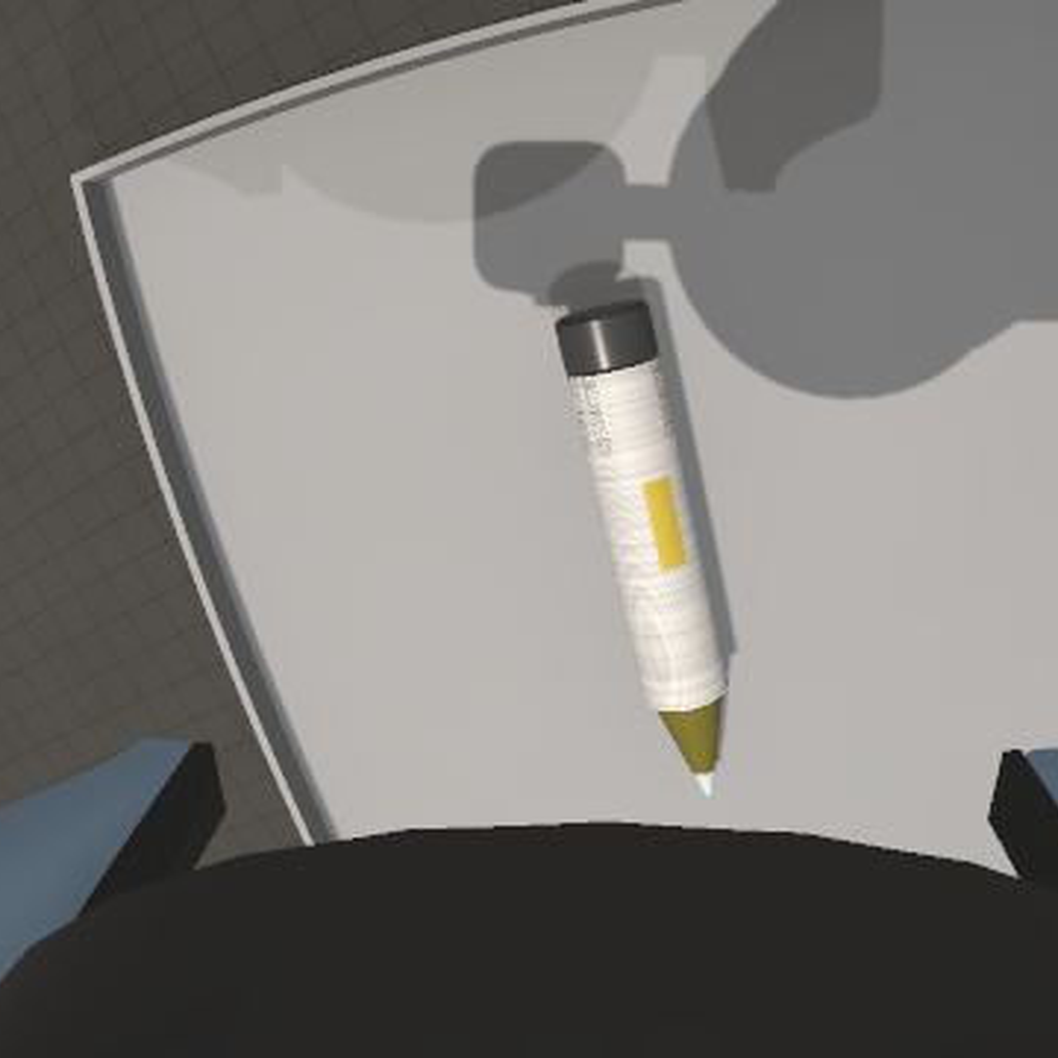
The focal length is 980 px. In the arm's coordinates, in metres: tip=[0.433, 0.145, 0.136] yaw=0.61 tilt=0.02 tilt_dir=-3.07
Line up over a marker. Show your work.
Marker: pixel (648, 521)
Where the gripper would land: (620, 486)
Gap right in the image ≈ 0.005 m
Gap up in the image ≈ -0.006 m
Image right, in the arm's axes = (cos(yaw), sin(yaw)) = (cos(0.61), sin(0.61)) = (0.820, 0.573)
Image up, in the arm's axes = (-sin(yaw), cos(yaw)) = (-0.573, 0.820)
Move = gap right × image right + gap up × image up = 0.005 × (0.820, 0.573) + (-0.006) × (-0.573, 0.820) = (0.008, -0.002) m
Goal = tip + move = (0.433, 0.145) + (0.008, -0.002) = (0.441, 0.143) m
Distance to move = √(0.008² + (-0.002)²) = 0.008 m
Lined up before moving (within 0.02 m)? 0.008 < 0.02, so yes
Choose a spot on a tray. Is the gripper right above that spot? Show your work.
Tray: pixel (844, 389)
Where the gripper would land: (620, 486)
Gap right in the image ≈ 0.046 m
Gap up in the image ≈ 0.017 m
Image right, in the arm's axes = (cos(yaw), sin(yaw)) = (cos(0.61), sin(0.61)) = (0.820, 0.573)
Image up, in the arm's axes = (-sin(yaw), cos(yaw)) = (-0.573, 0.820)
Move = gap right × image right + gap up × image up = 0.046 × (0.820, 0.573) + 0.017 × (-0.573, 0.820) = (0.028, 0.040) m
Goal = tip + move = (0.433, 0.145) + (0.028, 0.040) = (0.461, 0.185) m
Distance to move = √(0.028² + 0.040²) = 0.049 m
Lined up (within 0.02 m)? 0.049 ≥ 0.02, so no
